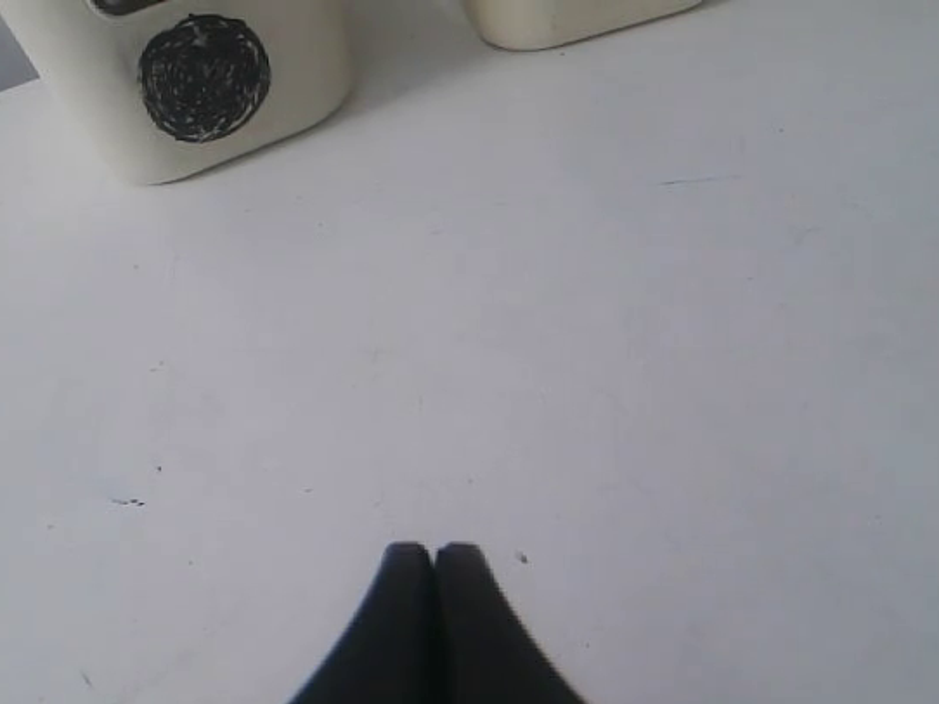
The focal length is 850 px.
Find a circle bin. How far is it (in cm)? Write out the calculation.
Pixel: (208, 80)
Edges: (52, 91), (347, 91)
Apparent span = 347 − 52 = 295 px
True span ≈ 15.5 cm
Depth = focal length × true span / apparent span = 850 × 15.5 / 295 = 44.7 cm
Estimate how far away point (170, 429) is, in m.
0.341
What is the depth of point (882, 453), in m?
0.265
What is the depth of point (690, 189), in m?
0.378
